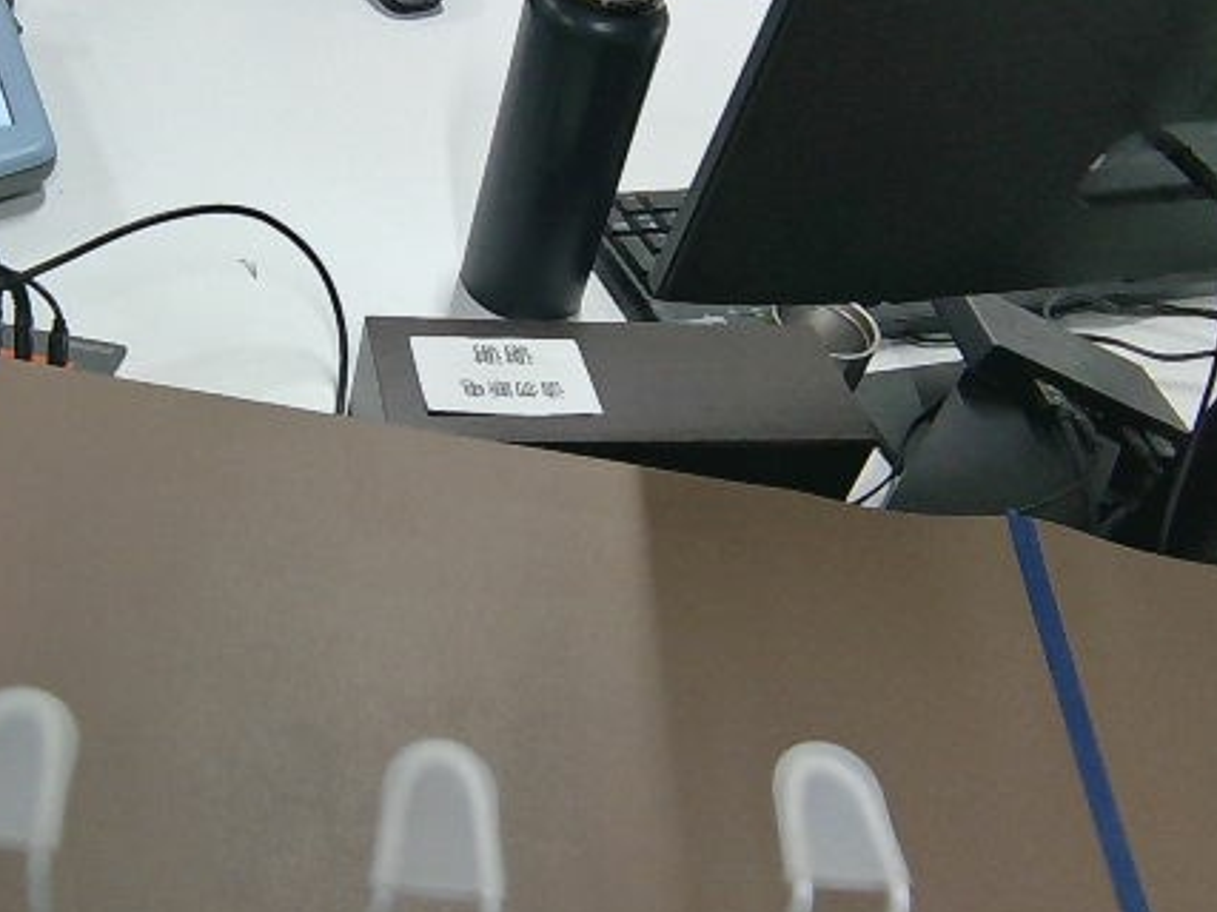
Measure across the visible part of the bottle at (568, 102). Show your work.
Physical size ≈ 6.6 cm
Endpoints: (505, 83), (633, 123)
Size in pixels = √((633 - 505)² + (123 - 83)²) = 134 px
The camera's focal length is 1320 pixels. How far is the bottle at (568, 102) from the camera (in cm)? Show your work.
Distance = focal length × physical size / size in pixels = 1320 × 6.6 / 134 = 65.0 cm
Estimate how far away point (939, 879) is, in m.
0.394
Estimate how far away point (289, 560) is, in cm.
44.2
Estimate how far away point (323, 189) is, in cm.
78.7
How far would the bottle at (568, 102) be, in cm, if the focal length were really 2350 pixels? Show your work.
Distance = focal length × physical size / size in pixels = 2350 × 6.6 / 134 = 115.7 cm
